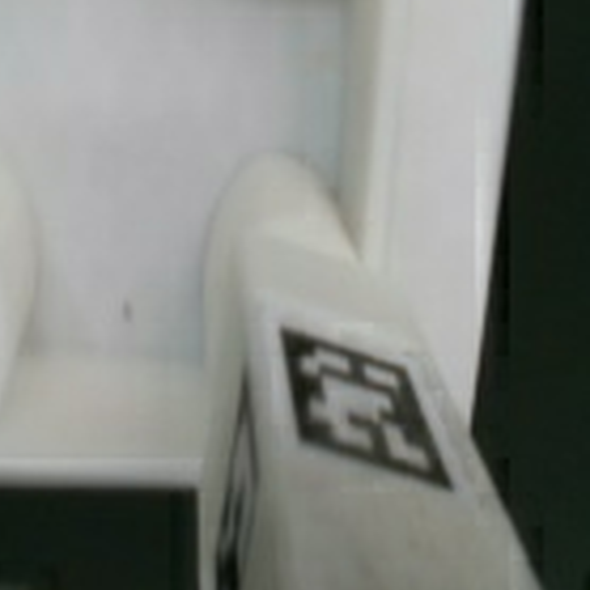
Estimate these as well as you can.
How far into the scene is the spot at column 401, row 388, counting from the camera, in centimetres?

roughly 9.8 cm

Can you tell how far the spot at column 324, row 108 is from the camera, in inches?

roughly 5.7 in

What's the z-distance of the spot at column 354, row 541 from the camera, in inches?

roughly 2.9 in

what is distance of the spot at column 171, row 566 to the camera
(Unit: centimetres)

roughly 16.7 cm

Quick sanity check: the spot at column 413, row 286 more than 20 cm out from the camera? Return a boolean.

false

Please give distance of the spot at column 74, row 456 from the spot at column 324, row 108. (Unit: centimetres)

roughly 6.5 cm

